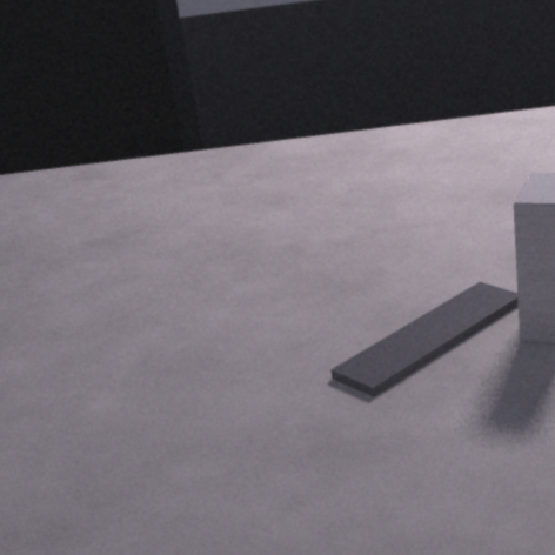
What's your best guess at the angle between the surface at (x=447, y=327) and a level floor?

Roughly 0°

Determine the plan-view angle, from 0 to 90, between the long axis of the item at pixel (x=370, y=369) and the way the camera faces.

Roughly 53°

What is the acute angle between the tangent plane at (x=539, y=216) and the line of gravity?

Roughly 0°

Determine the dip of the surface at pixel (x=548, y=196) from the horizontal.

Roughly 0°

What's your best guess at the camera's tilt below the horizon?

Roughly 25°

